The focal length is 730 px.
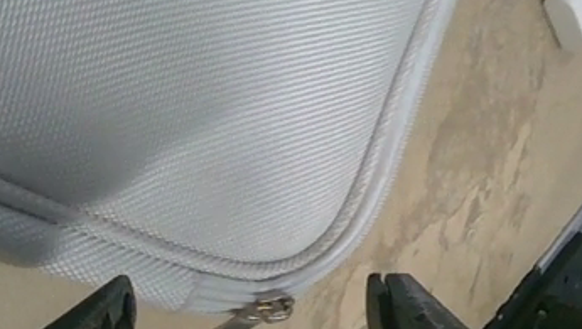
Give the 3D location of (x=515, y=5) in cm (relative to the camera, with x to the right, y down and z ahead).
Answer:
(14.4, -10.2, 46.1)

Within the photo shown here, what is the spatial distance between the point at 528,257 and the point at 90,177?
445 mm

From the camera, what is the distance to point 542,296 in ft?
1.795

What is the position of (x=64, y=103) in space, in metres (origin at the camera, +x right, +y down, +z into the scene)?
(-0.048, -0.013, 0.156)

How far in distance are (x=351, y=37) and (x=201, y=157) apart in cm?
5.9

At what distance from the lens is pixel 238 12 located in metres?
0.182

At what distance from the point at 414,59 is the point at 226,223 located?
0.268 ft

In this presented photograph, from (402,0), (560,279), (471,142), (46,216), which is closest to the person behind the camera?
(46,216)

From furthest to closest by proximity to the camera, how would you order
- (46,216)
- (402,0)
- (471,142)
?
(471,142) > (402,0) > (46,216)

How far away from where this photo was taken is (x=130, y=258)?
176 mm

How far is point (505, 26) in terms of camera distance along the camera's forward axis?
1.494ft

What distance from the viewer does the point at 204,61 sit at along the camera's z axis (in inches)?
7.03

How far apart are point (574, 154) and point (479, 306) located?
158 mm

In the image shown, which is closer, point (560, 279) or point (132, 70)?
point (132, 70)

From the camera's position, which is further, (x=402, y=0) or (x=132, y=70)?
(x=402, y=0)

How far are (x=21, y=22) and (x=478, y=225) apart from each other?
38.3 centimetres

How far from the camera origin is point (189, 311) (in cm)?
19.3

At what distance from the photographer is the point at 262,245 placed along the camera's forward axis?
0.666 feet

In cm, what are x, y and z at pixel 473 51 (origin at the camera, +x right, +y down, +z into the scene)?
(10.9, -6.8, 43.3)

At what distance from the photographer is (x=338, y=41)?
0.676 ft

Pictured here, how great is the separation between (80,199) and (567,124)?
46.7 centimetres

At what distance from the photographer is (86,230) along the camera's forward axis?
0.166 meters

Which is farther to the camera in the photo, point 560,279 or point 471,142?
point 560,279
